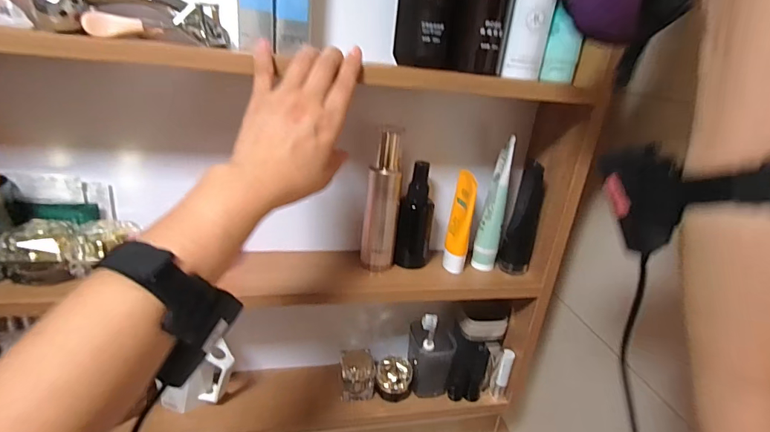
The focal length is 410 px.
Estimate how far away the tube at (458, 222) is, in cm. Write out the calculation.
Edges: (468, 171), (451, 273)
Real size ~ 13.3 cm
Size in the image = sqrt((468 - 451)**2 + (273 - 171)**2) = 103 px
Distance = focal length * real size / size in the image = 410 * 13.3 / 103 = 52.9 cm
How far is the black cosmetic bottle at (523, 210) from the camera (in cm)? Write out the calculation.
Edges: (540, 163), (509, 274)
Real size ~ 15.0 cm
Size in the image = sqrt((540 - 509)**2 + (274 - 163)**2) = 115 px
Distance = focal length * real size / size in the image = 410 * 15.0 / 115 = 53.5 cm
